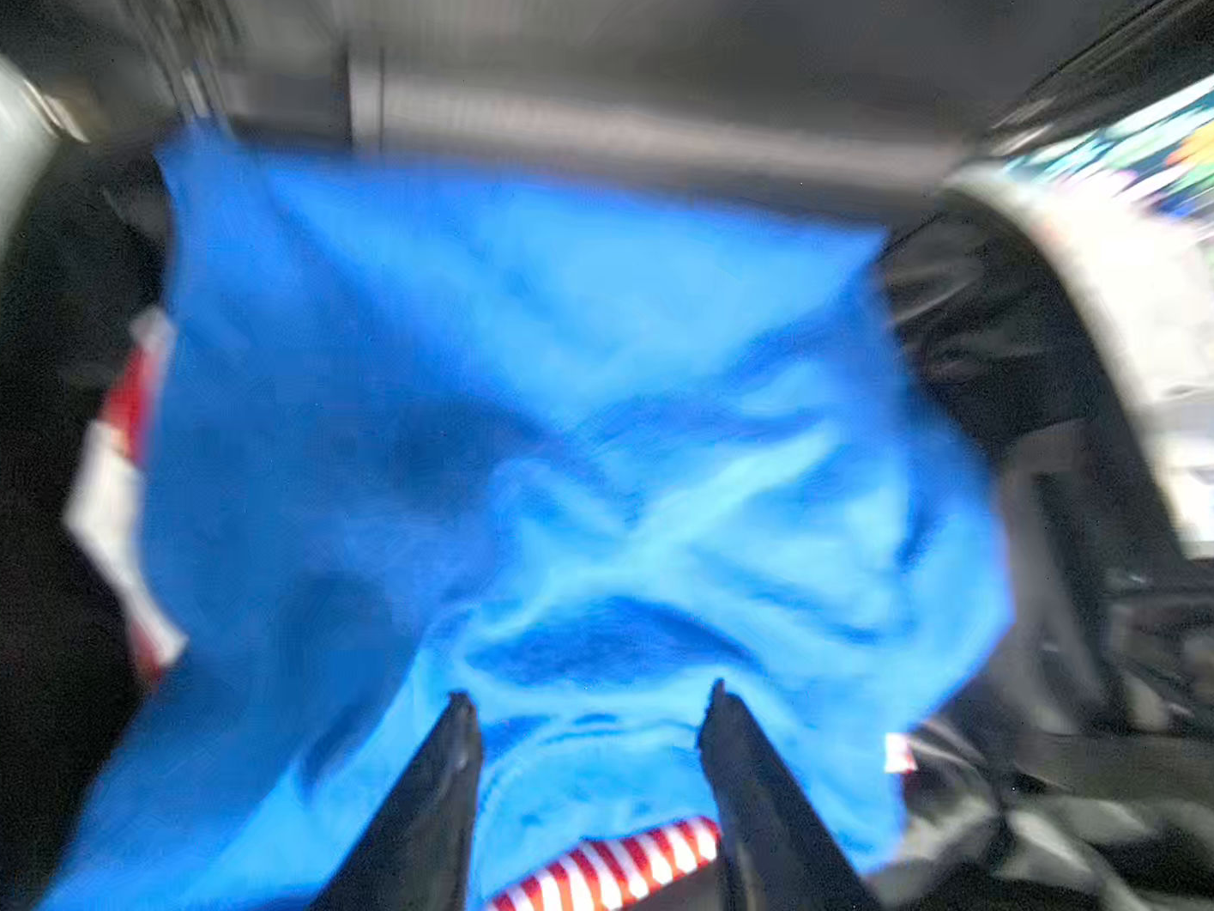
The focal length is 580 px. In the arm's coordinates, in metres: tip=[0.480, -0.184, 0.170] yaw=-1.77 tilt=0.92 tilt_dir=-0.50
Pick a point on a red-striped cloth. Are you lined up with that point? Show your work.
Red-striped cloth: pixel (607, 873)
Spot straight below the gripper: (499, 705)
Gap right in the picture ~ 0.048 m
Gap up in the picture ~ -0.050 m
Picture right, in the arm's axes = (cos(yaw), sin(yaw)) = (cos(-1.77), sin(-1.77)) = (-0.198, -0.980)
Picture up, in the arm's axes = (-sin(yaw), cos(yaw)) = (0.980, -0.198)
Move = gap right * picture right + gap up * picture up = 0.048 * (-0.198, -0.980) + (-0.050) * (0.980, -0.198) = (-0.059, -0.037) m
Target = tip + move = (0.480, -0.184) + (-0.059, -0.037) = (0.421, -0.221) m
Distance to move = sqrt((-0.059)**2 + (-0.037)**2) = 0.070 m
Lined up (within 0.02 m)? 0.070 >= 0.02, so no
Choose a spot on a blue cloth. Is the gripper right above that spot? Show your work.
Blue cloth: pixel (555, 458)
Spot straight below the gripper: (499, 705)
Gap right in the picture ~ 0.007 m
Gap up in the picture ~ 0.060 m
Picture right, in the arm's axes = (cos(yaw), sin(yaw)) = (cos(-1.77), sin(-1.77)) = (-0.198, -0.980)
Picture up, in the arm's axes = (-sin(yaw), cos(yaw)) = (0.980, -0.198)
Move = gap right * picture right + gap up * picture up = 0.007 * (-0.198, -0.980) + 0.060 * (0.980, -0.198) = (0.057, -0.019) m
Target = tip + move = (0.480, -0.184) + (0.057, -0.019) = (0.537, -0.203) m
Distance to move = sqrt(0.057**2 + (-0.019)**2) = 0.060 m
Lined up (within 0.02 m)? 0.060 >= 0.02, so no
